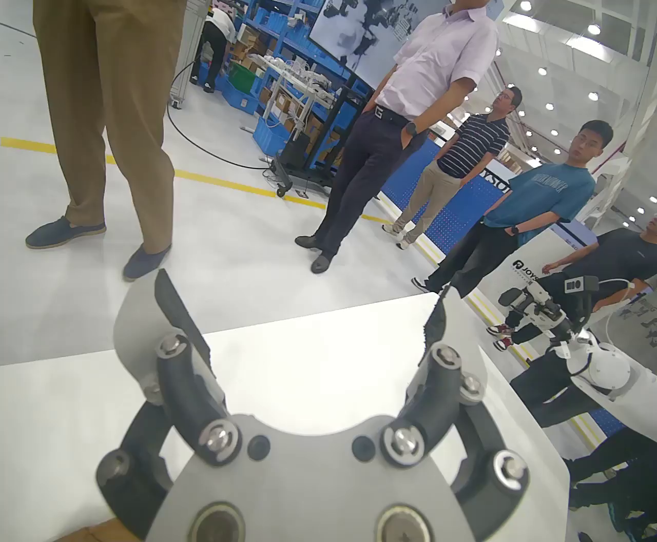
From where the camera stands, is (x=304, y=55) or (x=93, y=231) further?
(x=304, y=55)

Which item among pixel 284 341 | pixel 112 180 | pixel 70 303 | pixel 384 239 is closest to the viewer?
pixel 284 341

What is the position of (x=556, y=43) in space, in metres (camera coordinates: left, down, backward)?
(-3.315, -3.170, -2.853)

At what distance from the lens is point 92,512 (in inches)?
6.08

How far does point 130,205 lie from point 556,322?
1646 millimetres

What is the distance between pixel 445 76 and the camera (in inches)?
43.44

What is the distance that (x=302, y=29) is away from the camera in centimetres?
291.9

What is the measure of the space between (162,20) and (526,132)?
20.287 ft

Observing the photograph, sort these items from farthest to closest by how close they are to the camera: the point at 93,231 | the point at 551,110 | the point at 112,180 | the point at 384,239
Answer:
the point at 551,110, the point at 384,239, the point at 112,180, the point at 93,231

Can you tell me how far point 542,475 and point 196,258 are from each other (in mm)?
1379

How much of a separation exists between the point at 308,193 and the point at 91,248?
1893mm

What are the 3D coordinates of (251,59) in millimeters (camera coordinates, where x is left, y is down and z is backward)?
(897, -3120, -3387)

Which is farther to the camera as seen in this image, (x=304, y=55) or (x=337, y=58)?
(x=304, y=55)

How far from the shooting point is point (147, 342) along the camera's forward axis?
81 millimetres

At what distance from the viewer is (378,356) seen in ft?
1.506

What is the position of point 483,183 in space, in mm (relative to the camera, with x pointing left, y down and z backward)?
(-1929, -1048, -2717)

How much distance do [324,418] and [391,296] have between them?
66.70 inches

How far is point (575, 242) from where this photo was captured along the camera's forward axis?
2.152m

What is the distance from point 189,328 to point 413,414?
80mm

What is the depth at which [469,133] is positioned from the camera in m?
1.920

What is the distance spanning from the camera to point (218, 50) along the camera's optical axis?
2.900m

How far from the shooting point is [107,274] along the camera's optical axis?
900 mm

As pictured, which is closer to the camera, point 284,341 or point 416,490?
point 416,490
